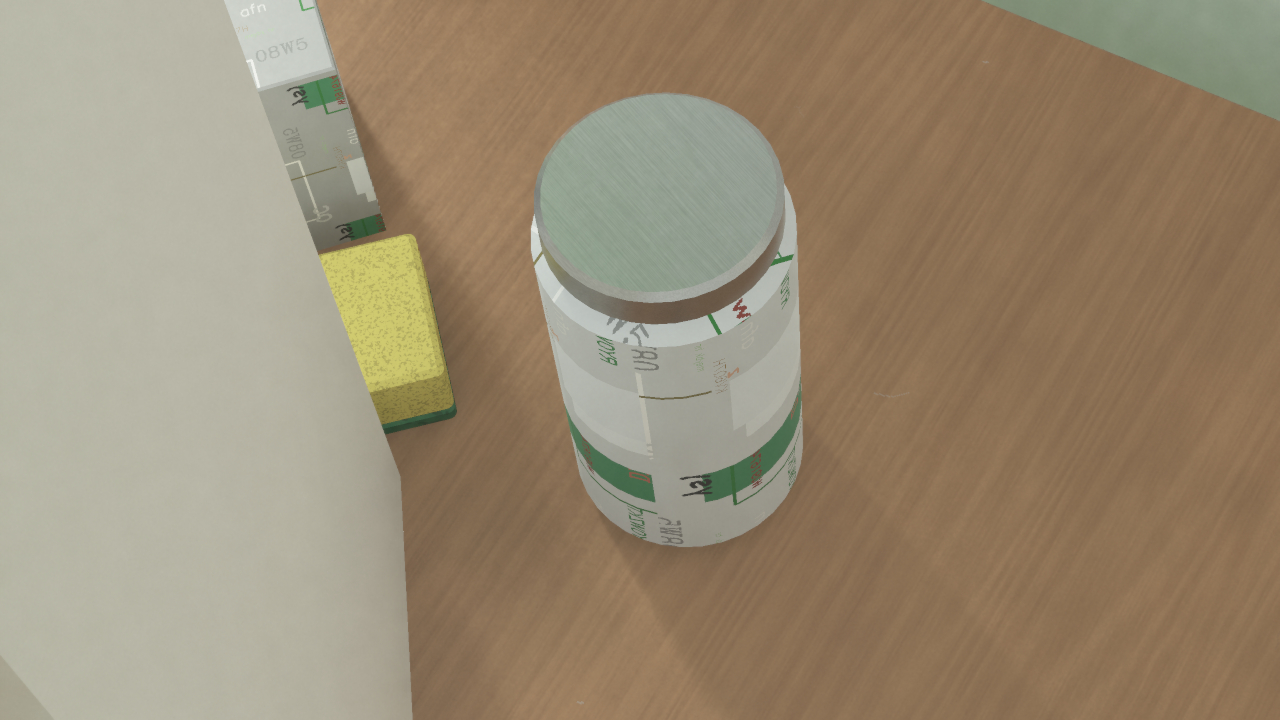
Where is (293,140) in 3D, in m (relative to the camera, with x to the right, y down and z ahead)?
(-0.111, -0.070, 0.727)

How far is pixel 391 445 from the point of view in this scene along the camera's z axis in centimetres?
74.3

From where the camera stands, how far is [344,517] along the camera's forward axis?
0.610 meters

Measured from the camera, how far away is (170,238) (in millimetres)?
438

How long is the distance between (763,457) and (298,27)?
0.199m

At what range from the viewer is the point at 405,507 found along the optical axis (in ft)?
2.400

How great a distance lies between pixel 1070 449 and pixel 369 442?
0.729 feet

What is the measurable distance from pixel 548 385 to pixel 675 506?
8.4 cm

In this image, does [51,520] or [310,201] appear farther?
[310,201]

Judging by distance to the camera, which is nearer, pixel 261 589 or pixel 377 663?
pixel 261 589

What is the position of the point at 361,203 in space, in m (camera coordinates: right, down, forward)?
(-0.094, -0.053, 0.767)

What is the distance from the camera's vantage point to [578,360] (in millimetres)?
628

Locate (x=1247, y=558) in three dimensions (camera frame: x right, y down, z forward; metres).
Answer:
(0.187, 0.061, 0.701)

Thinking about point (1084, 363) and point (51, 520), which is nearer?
point (51, 520)

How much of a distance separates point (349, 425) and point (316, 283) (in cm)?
4.8

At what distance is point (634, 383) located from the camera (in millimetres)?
622

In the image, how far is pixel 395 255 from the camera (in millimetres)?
742

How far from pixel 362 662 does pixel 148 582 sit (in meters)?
0.228

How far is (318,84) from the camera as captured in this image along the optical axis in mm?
708

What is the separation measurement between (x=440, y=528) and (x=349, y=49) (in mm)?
197

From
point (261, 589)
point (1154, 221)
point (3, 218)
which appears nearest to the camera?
point (3, 218)

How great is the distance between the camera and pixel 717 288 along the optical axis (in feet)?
1.931

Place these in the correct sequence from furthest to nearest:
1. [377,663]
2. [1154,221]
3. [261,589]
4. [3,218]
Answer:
[1154,221]
[377,663]
[261,589]
[3,218]
